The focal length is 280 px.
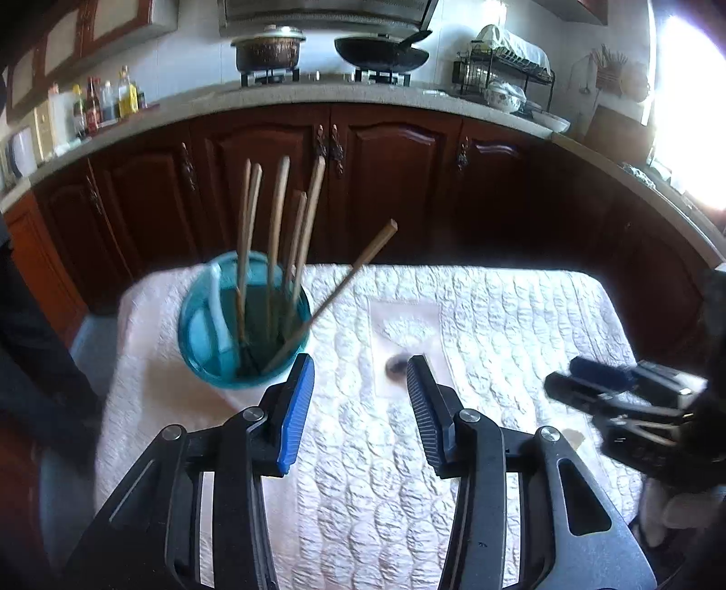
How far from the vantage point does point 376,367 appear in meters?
0.33

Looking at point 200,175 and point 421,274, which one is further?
point 200,175

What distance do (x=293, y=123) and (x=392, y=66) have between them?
0.42 m

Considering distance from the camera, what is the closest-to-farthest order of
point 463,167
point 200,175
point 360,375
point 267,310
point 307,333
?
1. point 307,333
2. point 267,310
3. point 360,375
4. point 200,175
5. point 463,167

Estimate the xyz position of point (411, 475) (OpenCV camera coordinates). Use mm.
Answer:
(54, 182, 241)

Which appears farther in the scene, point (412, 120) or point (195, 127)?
point (412, 120)

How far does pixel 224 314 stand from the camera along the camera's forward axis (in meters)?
0.25

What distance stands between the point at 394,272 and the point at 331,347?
132mm

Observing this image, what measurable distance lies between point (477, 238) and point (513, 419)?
88.1 centimetres

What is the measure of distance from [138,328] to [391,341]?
35.7 cm

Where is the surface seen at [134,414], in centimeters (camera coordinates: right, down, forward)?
(-28.0, 14.5, 24.1)

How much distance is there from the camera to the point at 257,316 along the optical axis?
260mm

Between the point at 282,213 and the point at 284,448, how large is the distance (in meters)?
0.85

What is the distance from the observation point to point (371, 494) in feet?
0.74

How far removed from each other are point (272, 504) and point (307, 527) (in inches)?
1.63

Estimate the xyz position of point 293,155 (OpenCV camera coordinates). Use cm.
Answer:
(-18.4, -40.0, 70.5)

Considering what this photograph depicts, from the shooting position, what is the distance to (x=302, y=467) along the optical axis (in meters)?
0.24

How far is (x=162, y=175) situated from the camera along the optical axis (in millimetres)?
632

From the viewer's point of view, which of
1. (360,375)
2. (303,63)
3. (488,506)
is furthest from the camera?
(303,63)

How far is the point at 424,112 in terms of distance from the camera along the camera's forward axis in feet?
2.18

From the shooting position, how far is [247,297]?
25.6cm

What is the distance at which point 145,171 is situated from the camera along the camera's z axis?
603mm

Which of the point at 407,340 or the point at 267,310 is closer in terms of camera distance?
the point at 267,310
